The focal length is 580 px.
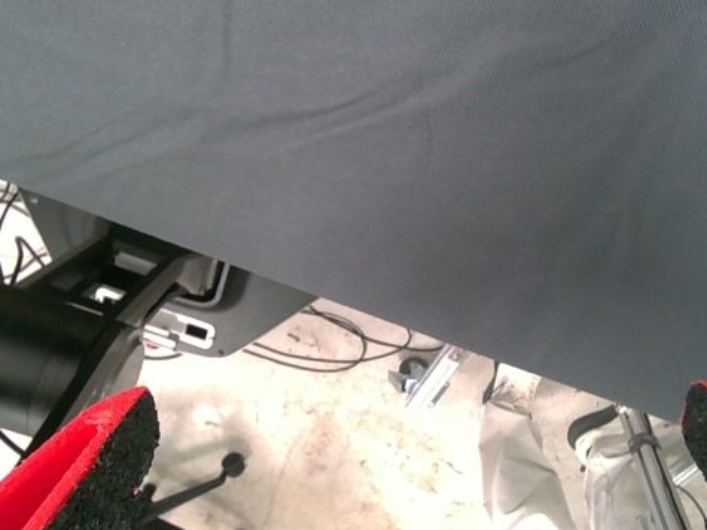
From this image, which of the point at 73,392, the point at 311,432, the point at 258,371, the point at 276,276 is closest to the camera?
the point at 276,276

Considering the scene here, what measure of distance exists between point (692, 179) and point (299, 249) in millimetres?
153

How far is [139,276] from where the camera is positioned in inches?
32.63

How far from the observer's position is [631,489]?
3.840ft

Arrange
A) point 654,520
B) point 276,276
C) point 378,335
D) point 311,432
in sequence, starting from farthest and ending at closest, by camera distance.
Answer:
point 311,432 > point 378,335 > point 654,520 > point 276,276

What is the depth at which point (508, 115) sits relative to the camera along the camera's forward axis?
0.201m

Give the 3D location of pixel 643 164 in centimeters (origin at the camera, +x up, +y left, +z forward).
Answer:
(3.7, -10.6, 20.4)

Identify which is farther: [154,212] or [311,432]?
[311,432]

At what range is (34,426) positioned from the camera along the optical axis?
49.2 cm

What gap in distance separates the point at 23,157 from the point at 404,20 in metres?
0.158

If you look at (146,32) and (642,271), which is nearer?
(146,32)

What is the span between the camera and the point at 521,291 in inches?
9.40

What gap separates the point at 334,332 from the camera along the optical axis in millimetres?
1435

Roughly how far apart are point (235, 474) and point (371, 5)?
173.5 centimetres

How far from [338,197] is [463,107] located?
0.191 feet

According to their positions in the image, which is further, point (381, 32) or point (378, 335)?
point (378, 335)

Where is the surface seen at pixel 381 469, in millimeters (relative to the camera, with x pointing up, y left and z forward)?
(-603, -83, 1684)

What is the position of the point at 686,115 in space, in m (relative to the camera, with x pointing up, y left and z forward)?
(0.052, -0.116, 0.194)

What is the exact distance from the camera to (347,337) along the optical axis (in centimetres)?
143.5

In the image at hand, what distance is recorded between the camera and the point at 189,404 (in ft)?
5.351

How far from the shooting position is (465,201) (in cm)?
22.1

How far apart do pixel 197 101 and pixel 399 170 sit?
3.08 inches

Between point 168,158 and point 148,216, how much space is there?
29 millimetres
